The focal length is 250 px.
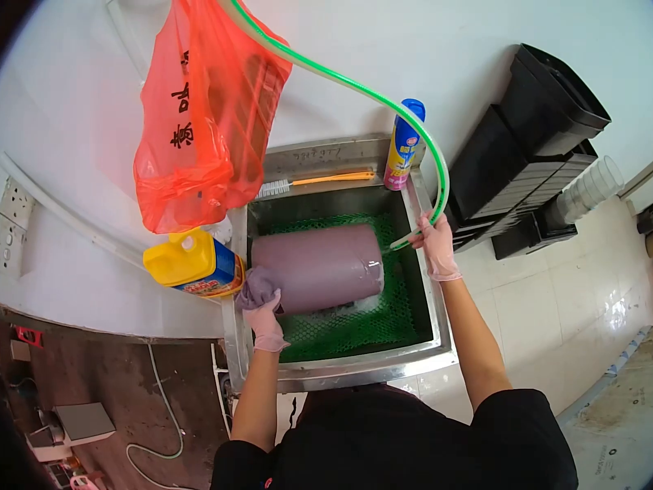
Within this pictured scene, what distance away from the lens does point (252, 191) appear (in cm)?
40.4

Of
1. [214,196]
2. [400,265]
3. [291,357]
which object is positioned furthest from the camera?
[400,265]

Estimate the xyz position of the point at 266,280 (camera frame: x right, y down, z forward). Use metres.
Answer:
(-0.119, 0.071, 0.488)

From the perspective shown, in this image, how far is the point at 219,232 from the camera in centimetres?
61.0

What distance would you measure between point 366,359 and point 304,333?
0.863 feet

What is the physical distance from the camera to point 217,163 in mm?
244

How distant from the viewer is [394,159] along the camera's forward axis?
1.891 feet

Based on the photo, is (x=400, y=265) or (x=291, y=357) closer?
(x=291, y=357)

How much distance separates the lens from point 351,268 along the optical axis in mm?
549

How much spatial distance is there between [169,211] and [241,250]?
1.341 feet

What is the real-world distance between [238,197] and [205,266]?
14.0 centimetres

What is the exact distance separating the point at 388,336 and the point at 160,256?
613mm

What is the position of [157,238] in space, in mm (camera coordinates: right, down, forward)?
(-383, -10, 474)

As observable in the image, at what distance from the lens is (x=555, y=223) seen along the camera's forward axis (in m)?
0.856

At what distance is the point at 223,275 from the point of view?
48.7 cm

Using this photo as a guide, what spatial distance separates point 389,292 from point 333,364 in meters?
0.329

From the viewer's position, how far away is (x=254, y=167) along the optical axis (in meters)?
0.380

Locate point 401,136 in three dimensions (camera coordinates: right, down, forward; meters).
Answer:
(0.163, -0.240, 0.502)

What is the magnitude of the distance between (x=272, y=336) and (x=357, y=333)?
1.102 ft

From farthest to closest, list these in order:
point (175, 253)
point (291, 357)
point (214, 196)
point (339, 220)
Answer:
point (339, 220) → point (291, 357) → point (175, 253) → point (214, 196)

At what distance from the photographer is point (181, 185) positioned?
20.8cm

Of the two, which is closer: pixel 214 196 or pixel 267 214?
pixel 214 196

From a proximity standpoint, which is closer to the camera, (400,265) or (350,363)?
(350,363)
